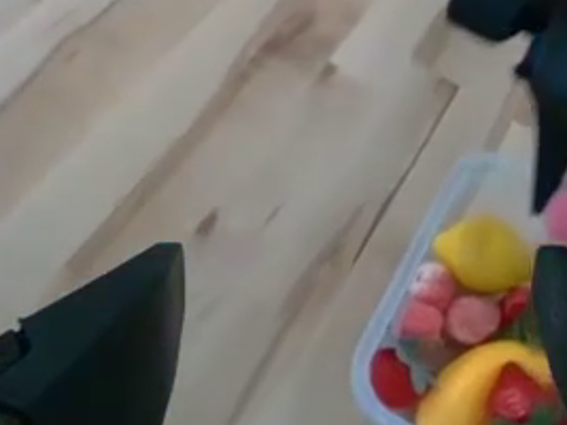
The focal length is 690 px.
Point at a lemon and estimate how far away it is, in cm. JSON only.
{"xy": [485, 251], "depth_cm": 39.0}
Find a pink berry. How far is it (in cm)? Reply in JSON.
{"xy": [474, 313], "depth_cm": 37.7}
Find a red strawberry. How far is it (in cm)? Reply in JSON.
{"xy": [389, 372], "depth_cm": 36.0}
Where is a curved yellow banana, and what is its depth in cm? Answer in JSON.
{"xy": [451, 413], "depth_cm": 34.3}
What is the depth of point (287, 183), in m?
0.42
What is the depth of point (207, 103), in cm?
44.3
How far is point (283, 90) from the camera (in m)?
0.46
